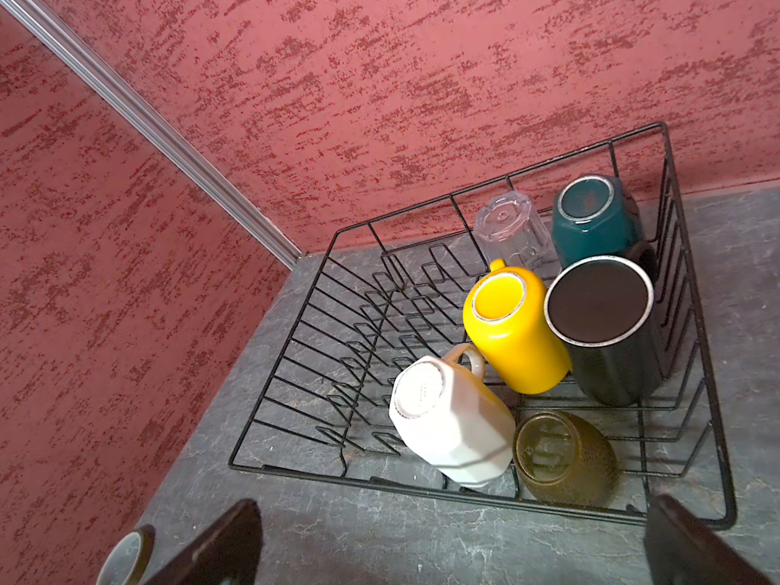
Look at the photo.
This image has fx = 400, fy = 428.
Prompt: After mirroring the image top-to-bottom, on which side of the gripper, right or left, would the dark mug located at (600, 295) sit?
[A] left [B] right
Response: [B] right

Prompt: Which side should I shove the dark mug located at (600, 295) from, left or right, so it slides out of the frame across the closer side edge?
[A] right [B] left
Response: [B] left

